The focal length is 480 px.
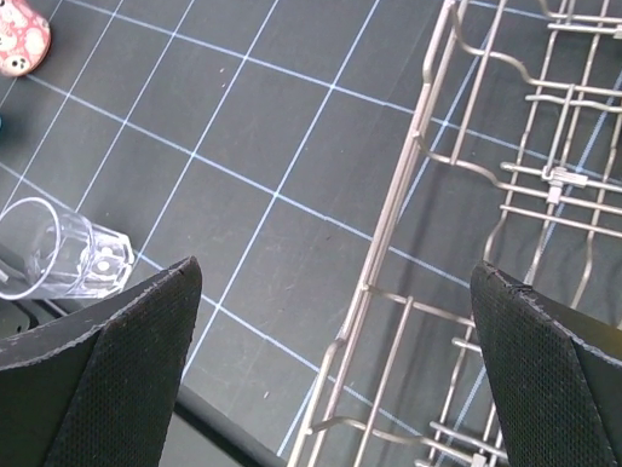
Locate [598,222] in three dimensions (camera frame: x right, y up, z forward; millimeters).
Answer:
(192, 7, 303)

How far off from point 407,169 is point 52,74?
48.2 centimetres

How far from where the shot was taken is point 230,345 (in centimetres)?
40.1

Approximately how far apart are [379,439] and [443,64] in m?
0.27

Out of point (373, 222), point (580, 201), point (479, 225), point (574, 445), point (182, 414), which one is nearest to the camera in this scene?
point (574, 445)

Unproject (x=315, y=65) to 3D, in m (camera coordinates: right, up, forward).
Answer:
(0.004, 0.152, 0.424)

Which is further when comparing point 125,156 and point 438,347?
point 125,156

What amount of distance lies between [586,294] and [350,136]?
0.703 feet

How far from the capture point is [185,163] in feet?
1.51

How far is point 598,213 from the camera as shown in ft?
0.99

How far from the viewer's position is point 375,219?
14.60 inches

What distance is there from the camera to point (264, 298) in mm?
397

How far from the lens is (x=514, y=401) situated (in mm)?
108

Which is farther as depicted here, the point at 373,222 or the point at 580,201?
the point at 373,222

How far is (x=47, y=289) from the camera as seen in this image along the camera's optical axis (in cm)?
39.5

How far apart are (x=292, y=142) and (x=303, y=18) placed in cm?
12.6

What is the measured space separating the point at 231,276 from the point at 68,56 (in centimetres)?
36.5

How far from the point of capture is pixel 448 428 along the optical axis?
312 mm

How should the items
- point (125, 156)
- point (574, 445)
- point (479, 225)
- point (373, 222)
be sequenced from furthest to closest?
point (125, 156) > point (373, 222) > point (479, 225) > point (574, 445)

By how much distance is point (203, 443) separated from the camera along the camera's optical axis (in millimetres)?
390

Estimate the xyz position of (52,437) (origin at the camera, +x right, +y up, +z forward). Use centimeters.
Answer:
(-4.0, -3.2, 7.7)

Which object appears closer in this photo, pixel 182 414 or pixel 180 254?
pixel 182 414

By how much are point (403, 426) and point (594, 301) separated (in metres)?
0.15
